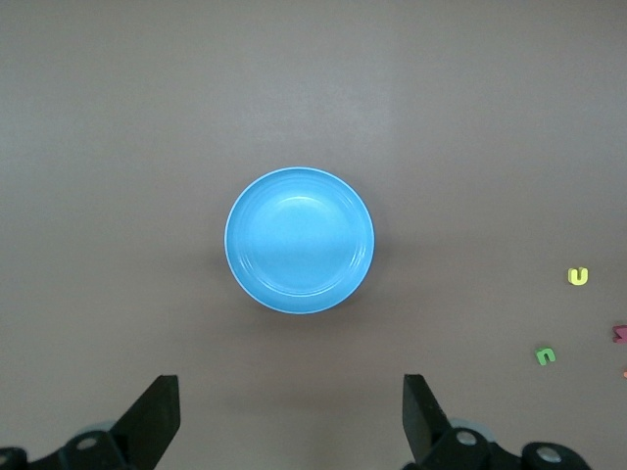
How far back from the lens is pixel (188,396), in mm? Pixel (188,396) sits 561 millimetres from the camera.
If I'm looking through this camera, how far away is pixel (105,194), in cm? Along the camera's viewing axis, pixel (105,194) is 51.1 centimetres out.
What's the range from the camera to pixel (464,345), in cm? The z-distance from the camera to pixel (464,345) is 55.2 centimetres.
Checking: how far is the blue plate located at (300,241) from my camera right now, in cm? In camera coordinates, the blue plate located at (300,241) has a depth of 51.9 centimetres.
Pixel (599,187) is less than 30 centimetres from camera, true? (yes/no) no
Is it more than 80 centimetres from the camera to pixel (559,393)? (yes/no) no
